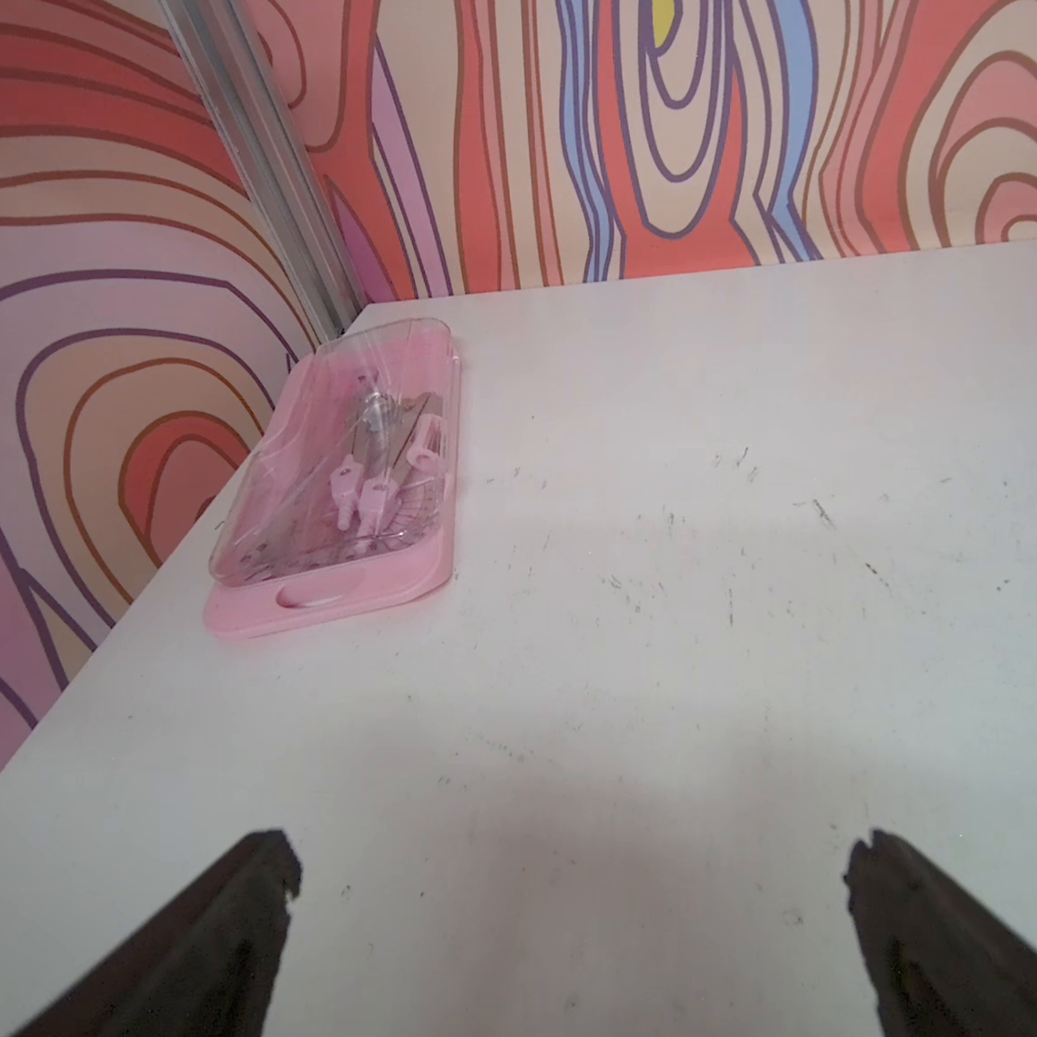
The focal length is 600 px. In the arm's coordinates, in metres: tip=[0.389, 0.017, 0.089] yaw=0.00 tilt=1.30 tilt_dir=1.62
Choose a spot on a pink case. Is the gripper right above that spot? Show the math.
Pink case: at (344, 485)
Where the gripper would land: (626, 997)
Offset right in the image ≈ -0.120 m
Offset up in the image ≈ 0.190 m
Image right, in the arm's axes = (cos(yaw), sin(yaw)) = (cos(0.00), sin(0.00)) = (1.000, 0.000)
Image up, in the arm's axes = (-sin(yaw), cos(yaw)) = (0.000, 1.000)
Move = offset right × image right + offset up × image up = -0.120 × (1.000, 0.000) + 0.190 × (0.000, 1.000) = (-0.120, 0.190) m
New position = tip + move = (0.389, 0.017) + (-0.120, 0.190) = (0.269, 0.207) m
Distance to move = √((-0.120)² + 0.190²) = 0.225 m
Lined up (within 0.02 m)? 0.225 ≥ 0.02, so no
